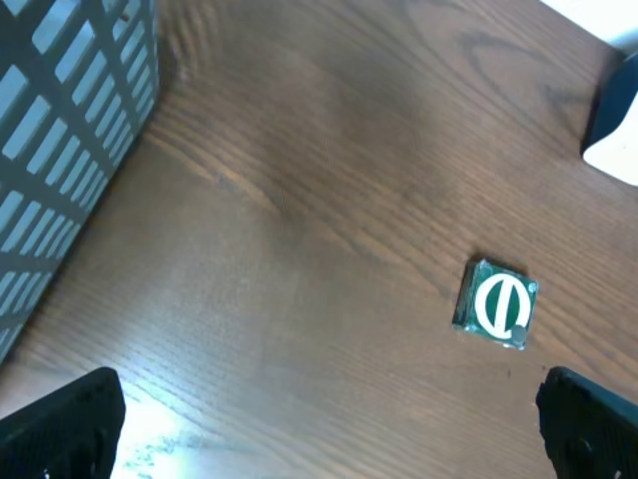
Prompt: checking depth order, the spot at pixel (x=138, y=306) or the spot at pixel (x=60, y=55) nearer the camera?
A. the spot at pixel (x=60, y=55)
B. the spot at pixel (x=138, y=306)
Response: A

Prompt: Of the two, the spot at pixel (x=52, y=242) and the spot at pixel (x=9, y=260), which one is farther back?
A. the spot at pixel (x=52, y=242)
B. the spot at pixel (x=9, y=260)
Response: A

Prompt: Is the spot at pixel (x=536, y=249) more in the foreground than the spot at pixel (x=251, y=391)?
A. No
B. Yes
Response: A

Prompt: Find the distance between the spot at pixel (x=219, y=25) and the camera.
A. 19.5 cm
B. 78.8 cm
C. 39.1 cm
Response: C

Prompt: dist the spot at pixel (x=536, y=249) to the spot at pixel (x=251, y=391)?
A. 54.4 cm
B. 98.3 cm
C. 30.2 cm
Response: C

Prompt: how far apart the spot at pixel (x=52, y=242) and the spot at pixel (x=60, y=55)
A. 14.0 cm
B. 28.1 cm
C. 7.0 cm
Response: A

Prompt: Tell me how far it is between the spot at pixel (x=219, y=25) and the spot at pixel (x=138, y=306).
A. 55.8 cm
B. 121.4 cm
C. 25.7 cm
D. 263.9 cm
Response: C

